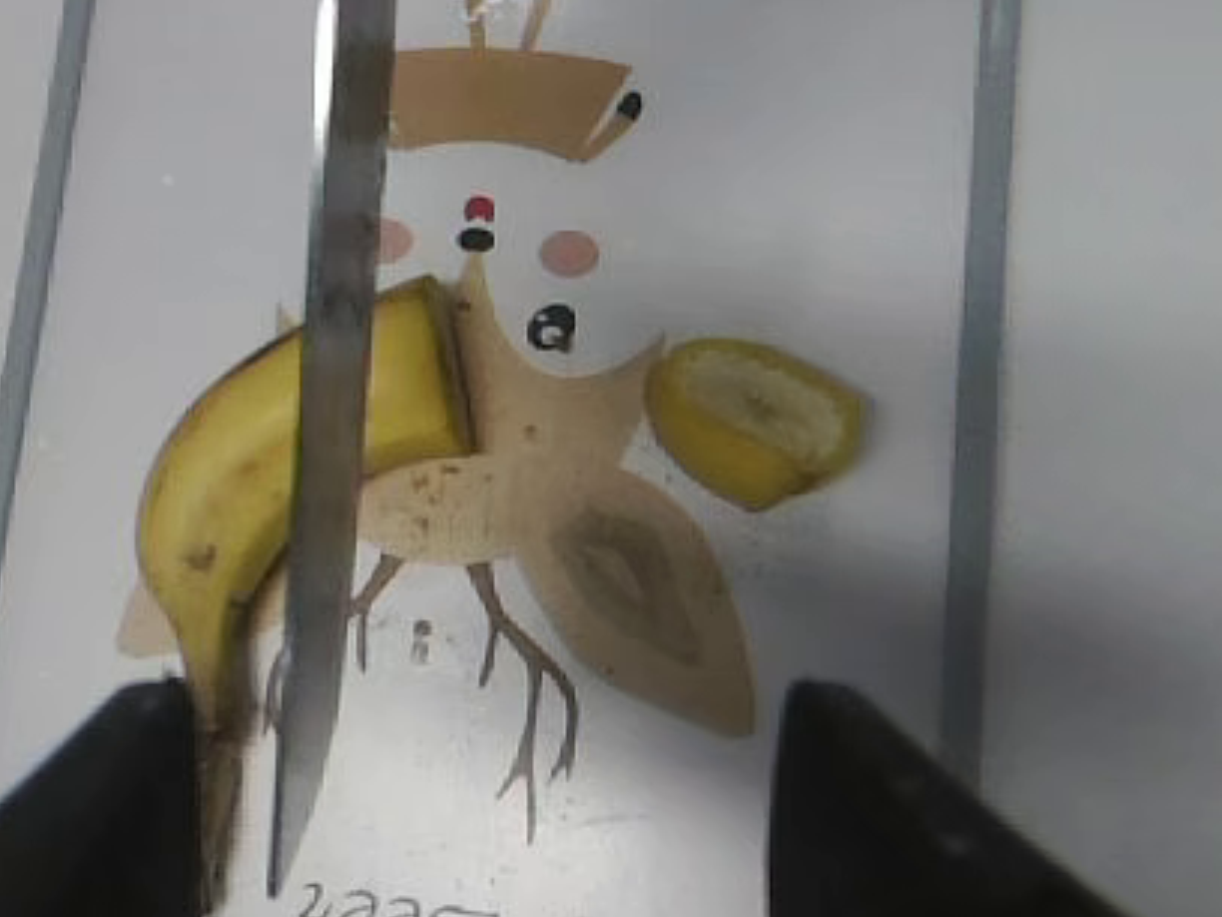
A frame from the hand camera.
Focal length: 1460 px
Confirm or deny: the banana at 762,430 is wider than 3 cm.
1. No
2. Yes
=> 2. Yes
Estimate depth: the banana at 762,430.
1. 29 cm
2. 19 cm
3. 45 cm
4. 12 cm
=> 1. 29 cm
